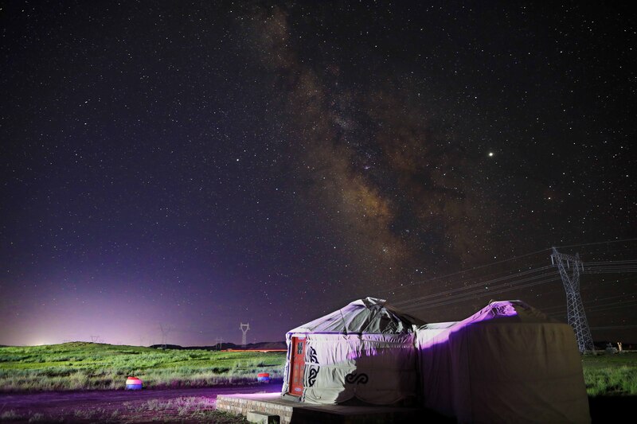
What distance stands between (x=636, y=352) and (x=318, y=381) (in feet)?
177

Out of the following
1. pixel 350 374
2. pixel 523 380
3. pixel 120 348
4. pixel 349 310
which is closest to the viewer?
pixel 523 380

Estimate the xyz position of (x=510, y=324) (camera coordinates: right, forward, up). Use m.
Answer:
(4.13, 9.72, -2.43)

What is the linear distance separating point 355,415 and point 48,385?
1559cm

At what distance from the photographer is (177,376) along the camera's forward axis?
77.4 feet

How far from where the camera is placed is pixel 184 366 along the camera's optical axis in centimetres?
3322

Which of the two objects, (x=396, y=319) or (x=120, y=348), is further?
(x=120, y=348)

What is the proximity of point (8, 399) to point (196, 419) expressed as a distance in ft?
27.4

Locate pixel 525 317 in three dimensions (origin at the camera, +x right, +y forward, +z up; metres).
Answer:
(4.59, 10.07, -2.34)

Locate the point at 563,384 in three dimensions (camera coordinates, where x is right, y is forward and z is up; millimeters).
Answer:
(5195, 9609, -3666)

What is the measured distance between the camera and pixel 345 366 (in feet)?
37.5

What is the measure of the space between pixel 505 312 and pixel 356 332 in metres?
3.65

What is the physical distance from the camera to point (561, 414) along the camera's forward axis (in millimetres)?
9375

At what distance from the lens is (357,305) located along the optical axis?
44.6 feet

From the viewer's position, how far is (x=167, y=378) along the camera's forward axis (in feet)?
73.4

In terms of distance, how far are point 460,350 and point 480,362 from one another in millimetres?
513

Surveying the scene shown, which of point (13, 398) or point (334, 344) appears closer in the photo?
point (334, 344)

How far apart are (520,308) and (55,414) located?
39.2 ft

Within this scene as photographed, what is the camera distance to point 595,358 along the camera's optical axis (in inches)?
1484

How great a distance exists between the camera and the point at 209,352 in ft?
189

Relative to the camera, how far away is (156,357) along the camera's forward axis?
42.1m

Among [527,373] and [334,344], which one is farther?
[334,344]

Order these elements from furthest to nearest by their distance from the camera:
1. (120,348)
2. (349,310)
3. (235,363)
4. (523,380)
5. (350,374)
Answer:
(120,348) → (235,363) → (349,310) → (350,374) → (523,380)
